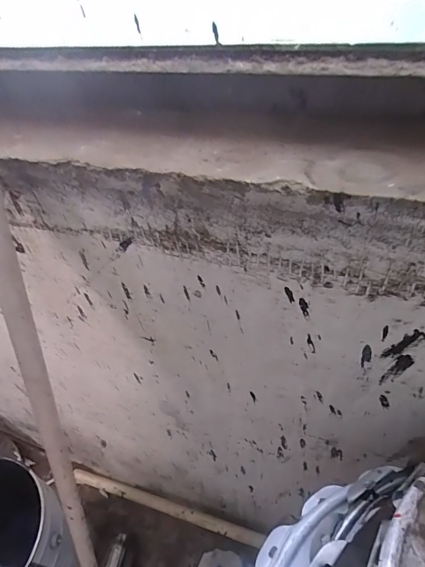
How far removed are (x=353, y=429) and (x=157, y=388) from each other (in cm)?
25.8

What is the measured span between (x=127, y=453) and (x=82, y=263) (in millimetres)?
589

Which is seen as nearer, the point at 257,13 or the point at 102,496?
the point at 257,13

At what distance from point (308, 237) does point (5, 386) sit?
0.764 meters

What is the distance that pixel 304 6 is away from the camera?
36.5cm

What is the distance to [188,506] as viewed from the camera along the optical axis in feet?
2.702

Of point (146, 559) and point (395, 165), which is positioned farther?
point (146, 559)

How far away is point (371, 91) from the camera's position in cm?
25.9

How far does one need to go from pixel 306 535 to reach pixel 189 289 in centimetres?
22.5

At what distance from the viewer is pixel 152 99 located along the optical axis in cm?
31.8

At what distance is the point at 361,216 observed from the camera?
22.6cm

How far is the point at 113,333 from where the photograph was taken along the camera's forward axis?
0.423 metres

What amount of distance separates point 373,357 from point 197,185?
0.199m

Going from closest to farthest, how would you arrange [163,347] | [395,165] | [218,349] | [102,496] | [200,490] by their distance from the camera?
1. [395,165]
2. [218,349]
3. [163,347]
4. [200,490]
5. [102,496]

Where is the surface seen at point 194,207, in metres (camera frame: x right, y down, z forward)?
(-0.013, -0.049, 0.264)

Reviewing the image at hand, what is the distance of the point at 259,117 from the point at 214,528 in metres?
0.868

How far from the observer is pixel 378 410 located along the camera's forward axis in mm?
341

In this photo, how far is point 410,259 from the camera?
0.232 meters

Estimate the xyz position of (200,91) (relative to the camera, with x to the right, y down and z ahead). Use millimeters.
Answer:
(-9, -140, 297)

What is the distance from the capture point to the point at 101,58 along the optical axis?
334mm

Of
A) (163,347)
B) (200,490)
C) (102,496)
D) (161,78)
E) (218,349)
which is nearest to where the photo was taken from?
(161,78)

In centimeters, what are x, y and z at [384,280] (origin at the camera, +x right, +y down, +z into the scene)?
(11.7, 0.2, 24.9)

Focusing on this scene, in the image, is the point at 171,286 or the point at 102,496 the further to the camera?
the point at 102,496
